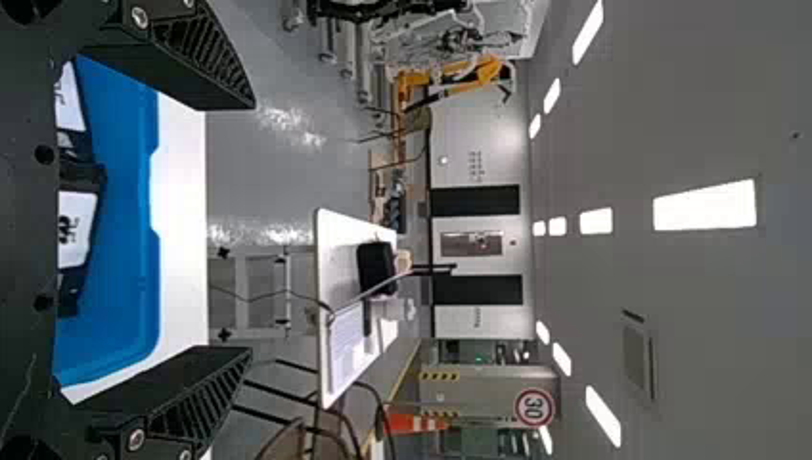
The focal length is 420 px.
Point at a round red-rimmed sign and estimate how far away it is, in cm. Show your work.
Location: (533, 409)
Edges: (516, 408), (554, 408)
Size in pixels = 554 − 516 = 38 px
Actual size ≈ 43.0 cm
Distance from the camera = focal length × actual size ÷ size in pixels = 420 × 43.0 ÷ 38 = 475.3 cm
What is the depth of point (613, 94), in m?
4.459
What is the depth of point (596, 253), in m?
5.203
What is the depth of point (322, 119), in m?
3.337
